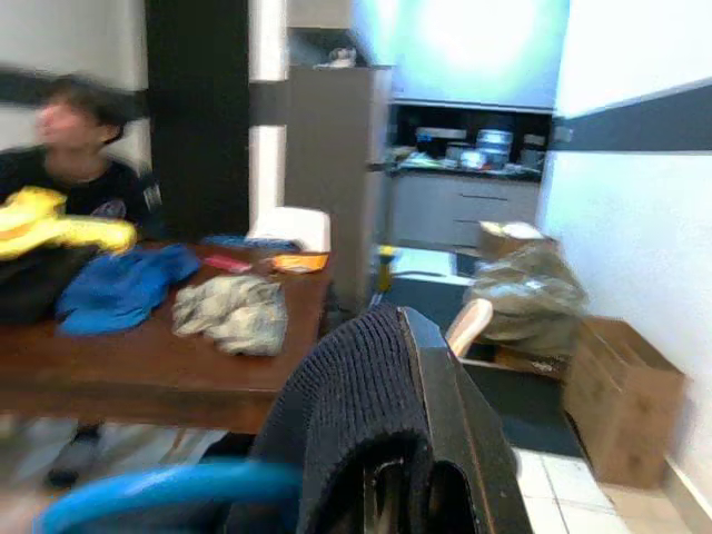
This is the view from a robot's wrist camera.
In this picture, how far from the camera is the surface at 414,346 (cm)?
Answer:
7.8
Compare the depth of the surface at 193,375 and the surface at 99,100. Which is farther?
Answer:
surface at 99,100
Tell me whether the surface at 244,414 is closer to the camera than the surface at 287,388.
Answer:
No.
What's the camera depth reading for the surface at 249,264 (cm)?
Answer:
103.4
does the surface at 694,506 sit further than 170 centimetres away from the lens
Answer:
No.
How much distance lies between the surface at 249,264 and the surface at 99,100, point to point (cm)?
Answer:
56.8
